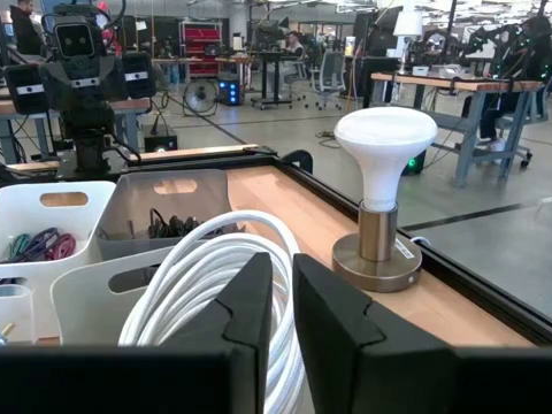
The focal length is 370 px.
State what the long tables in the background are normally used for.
They are normally used as surfaces for working on and holding equipment.
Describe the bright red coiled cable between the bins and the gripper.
The coiled cable there is white, not red.
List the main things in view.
Coiled cable, lamp base with bulb, plastic bins, gripper fingers, robot arm, workbenches, chairs
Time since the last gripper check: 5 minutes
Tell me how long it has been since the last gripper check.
5 minutes
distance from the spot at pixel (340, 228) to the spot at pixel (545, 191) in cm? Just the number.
338.5
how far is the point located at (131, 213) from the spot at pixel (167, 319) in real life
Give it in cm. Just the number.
25.9
